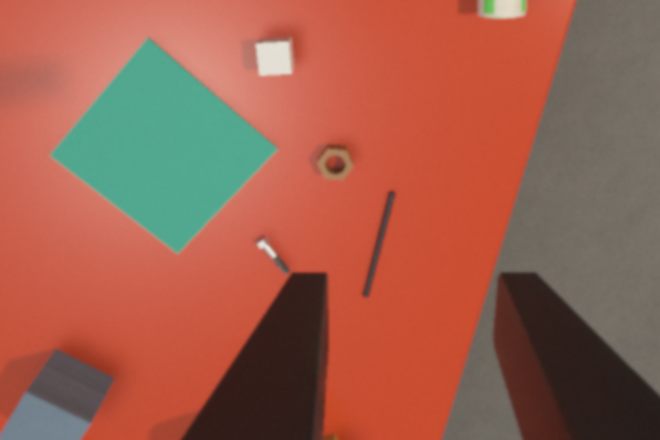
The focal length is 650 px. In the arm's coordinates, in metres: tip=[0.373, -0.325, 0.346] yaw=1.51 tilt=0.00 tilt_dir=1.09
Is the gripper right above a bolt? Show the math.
Bolt: pixel (272, 254)
Going straight down, the gripper lands at: (373, 42)
Error right in the image ≈ -0.064 m
Error up in the image ≈ -0.134 m
Image right, in the arm's axes = (cos(yaw), sin(yaw)) = (cos(1.51), sin(1.51)) = (0.061, 0.998)
Image up, in the arm's axes = (-sin(yaw), cos(yaw)) = (-0.998, 0.061)
Move = error right * image right + error up * image up = -0.064 * (0.061, 0.998) + (-0.134) * (-0.998, 0.061) = (0.130, -0.072) m
New position = tip + move = (0.373, -0.325) + (0.130, -0.072) = (0.503, -0.397) m
Distance to move = sqrt(0.130^2 + (-0.072)^2) = 0.149 m
Lined up (within 0.02 m)? 0.149 >= 0.02, so no
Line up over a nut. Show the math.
Nut: pixel (328, 168)
Going straight down, the gripper lands at: (373, 42)
Error right in the image ≈ -0.027 m
Error up in the image ≈ -0.076 m
Image right, in the arm's axes = (cos(yaw), sin(yaw)) = (cos(1.51), sin(1.51)) = (0.061, 0.998)
Image up, in the arm's axes = (-sin(yaw), cos(yaw)) = (-0.998, 0.061)
Move = error right * image right + error up * image up = -0.027 * (0.061, 0.998) + (-0.076) * (-0.998, 0.061) = (0.074, -0.032) m
New position = tip + move = (0.373, -0.325) + (0.074, -0.032) = (0.447, -0.357) m
Distance to move = sqrt(0.074^2 + (-0.032)^2) = 0.081 m
Lined up before moving (within 0.02 m)? 0.081 >= 0.02, so no
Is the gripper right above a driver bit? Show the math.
Driver bit: pixel (378, 244)
Going straight down, the gripper lands at: (373, 42)
Error right in the image ≈ 0.004 m
Error up in the image ≈ -0.128 m
Image right, in the arm's axes = (cos(yaw), sin(yaw)) = (cos(1.51), sin(1.51)) = (0.061, 0.998)
Image up, in the arm's axes = (-sin(yaw), cos(yaw)) = (-0.998, 0.061)
Move = error right * image right + error up * image up = 0.004 * (0.061, 0.998) + (-0.128) * (-0.998, 0.061) = (0.128, -0.004) m
New position = tip + move = (0.373, -0.325) + (0.128, -0.004) = (0.501, -0.329) m
Distance to move = sqrt(0.128^2 + (-0.004)^2) = 0.128 m
Lined up (within 0.02 m)? 0.128 >= 0.02, so no
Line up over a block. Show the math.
Block: pixel (274, 56)
Going straight down, the gripper lands at: (373, 42)
Error right in the image ≈ -0.056 m
Error up in the image ≈ -0.004 m
Image right, in the arm's axes = (cos(yaw), sin(yaw)) = (cos(1.51), sin(1.51)) = (0.061, 0.998)
Image up, in the arm's axes = (-sin(yaw), cos(yaw)) = (-0.998, 0.061)
Move = error right * image right + error up * image up = -0.056 * (0.061, 0.998) + (-0.004) * (-0.998, 0.061) = (0.001, -0.056) m
New position = tip + move = (0.373, -0.325) + (0.001, -0.056) = (0.374, -0.381) m
Distance to move = sqrt(0.001^2 + (-0.056)^2) = 0.056 m
Lined up before moving (within 0.02 m)? 0.056 >= 0.02, so no
